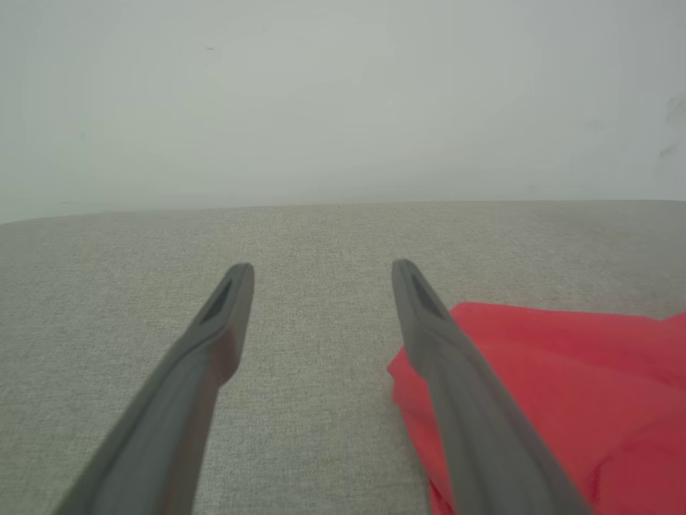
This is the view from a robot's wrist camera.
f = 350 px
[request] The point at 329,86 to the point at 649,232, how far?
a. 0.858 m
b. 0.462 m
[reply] b
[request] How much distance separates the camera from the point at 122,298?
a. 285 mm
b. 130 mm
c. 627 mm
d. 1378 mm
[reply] a
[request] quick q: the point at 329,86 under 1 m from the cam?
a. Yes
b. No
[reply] a
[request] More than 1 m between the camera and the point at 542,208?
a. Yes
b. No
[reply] b
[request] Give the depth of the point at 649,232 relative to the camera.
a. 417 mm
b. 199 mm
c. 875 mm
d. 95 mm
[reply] a
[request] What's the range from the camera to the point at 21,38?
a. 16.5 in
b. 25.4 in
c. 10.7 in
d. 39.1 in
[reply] a
